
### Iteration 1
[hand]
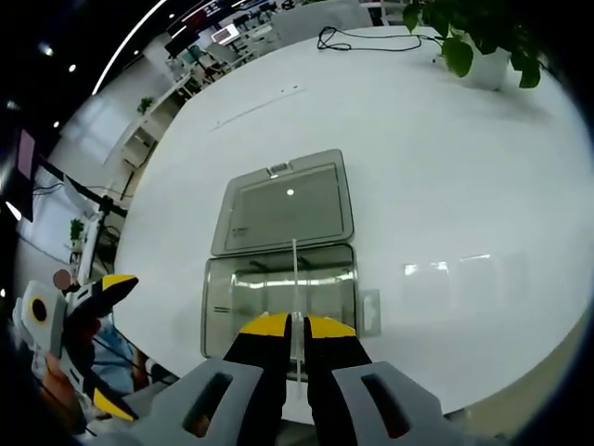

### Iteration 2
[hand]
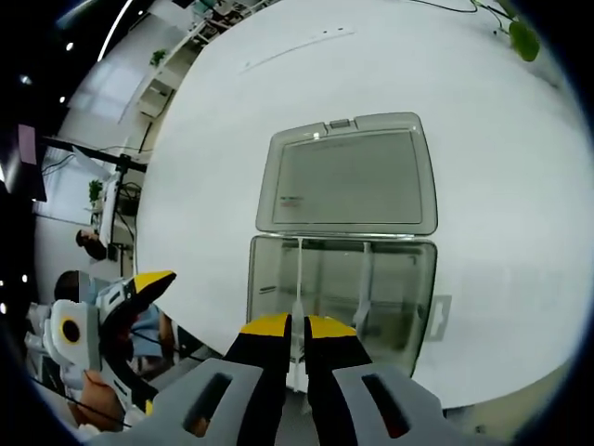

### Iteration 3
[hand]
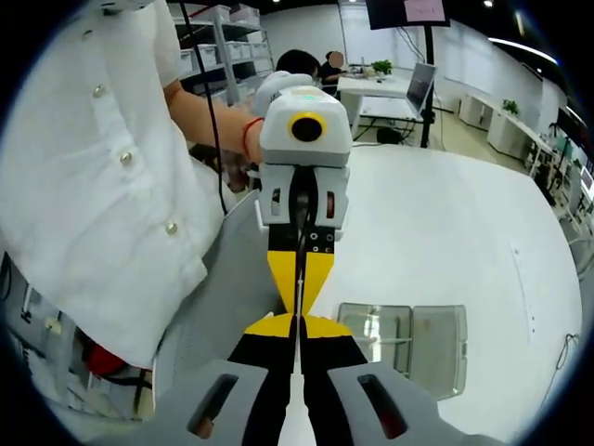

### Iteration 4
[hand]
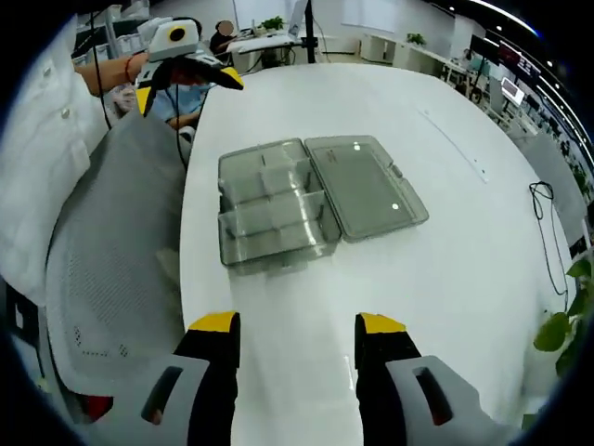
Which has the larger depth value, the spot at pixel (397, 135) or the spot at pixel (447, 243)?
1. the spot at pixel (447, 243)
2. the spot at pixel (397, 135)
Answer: 2. the spot at pixel (397, 135)
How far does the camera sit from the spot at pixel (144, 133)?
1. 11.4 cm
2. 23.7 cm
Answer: 2. 23.7 cm
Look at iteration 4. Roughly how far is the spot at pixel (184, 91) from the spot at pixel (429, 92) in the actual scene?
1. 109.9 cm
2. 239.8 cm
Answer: 1. 109.9 cm
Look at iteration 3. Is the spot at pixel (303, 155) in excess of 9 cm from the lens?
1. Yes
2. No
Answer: 1. Yes
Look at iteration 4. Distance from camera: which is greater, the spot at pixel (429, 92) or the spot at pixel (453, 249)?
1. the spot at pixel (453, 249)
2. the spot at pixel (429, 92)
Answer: 2. the spot at pixel (429, 92)
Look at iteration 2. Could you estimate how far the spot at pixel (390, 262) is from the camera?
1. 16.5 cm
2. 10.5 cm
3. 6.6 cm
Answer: 1. 16.5 cm
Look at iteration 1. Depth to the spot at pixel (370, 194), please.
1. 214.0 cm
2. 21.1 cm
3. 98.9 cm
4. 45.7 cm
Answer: 2. 21.1 cm
